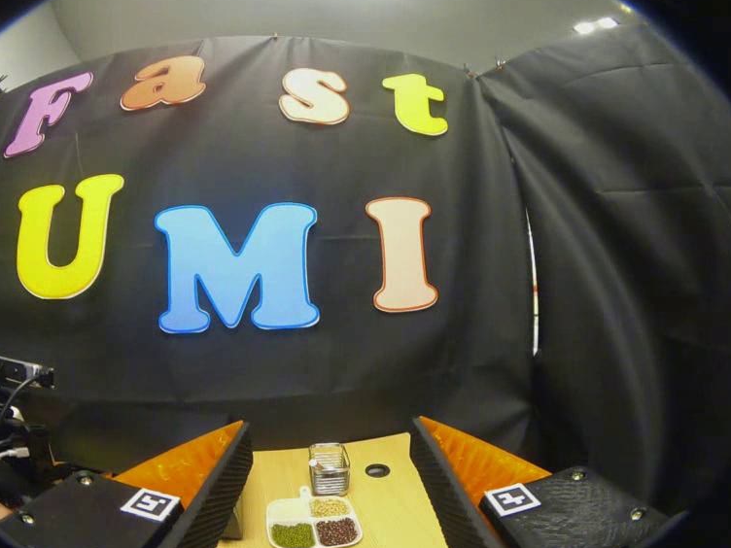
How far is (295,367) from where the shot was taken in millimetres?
644

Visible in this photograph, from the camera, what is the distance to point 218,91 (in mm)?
606

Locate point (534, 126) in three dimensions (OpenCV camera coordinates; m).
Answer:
(0.547, -0.531, 0.776)

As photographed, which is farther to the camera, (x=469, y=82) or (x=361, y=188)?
(x=469, y=82)

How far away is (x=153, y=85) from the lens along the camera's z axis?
534 mm

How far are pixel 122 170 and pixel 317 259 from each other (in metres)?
0.525

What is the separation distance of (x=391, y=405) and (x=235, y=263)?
54.1 centimetres

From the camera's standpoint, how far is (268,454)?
1.941ft

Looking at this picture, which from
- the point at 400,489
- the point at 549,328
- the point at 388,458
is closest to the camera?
the point at 400,489

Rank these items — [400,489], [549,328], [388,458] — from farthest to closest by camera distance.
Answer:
[549,328], [388,458], [400,489]

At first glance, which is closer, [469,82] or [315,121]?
[315,121]

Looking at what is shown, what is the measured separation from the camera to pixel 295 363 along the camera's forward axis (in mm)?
644

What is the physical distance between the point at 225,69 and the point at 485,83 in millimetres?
889

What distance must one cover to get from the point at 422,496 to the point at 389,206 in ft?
2.410

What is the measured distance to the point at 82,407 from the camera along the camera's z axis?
441mm

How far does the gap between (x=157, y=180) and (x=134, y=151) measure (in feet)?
0.403

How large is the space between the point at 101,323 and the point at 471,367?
950mm

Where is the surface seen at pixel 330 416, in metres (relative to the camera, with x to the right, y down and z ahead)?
(-0.077, 0.383, 0.666)

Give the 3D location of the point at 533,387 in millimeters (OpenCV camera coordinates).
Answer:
(532, 378, 805)

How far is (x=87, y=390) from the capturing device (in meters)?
0.457

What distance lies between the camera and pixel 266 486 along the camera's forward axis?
18.35 inches

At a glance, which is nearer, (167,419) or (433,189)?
(167,419)

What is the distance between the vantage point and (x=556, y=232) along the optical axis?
2.484ft
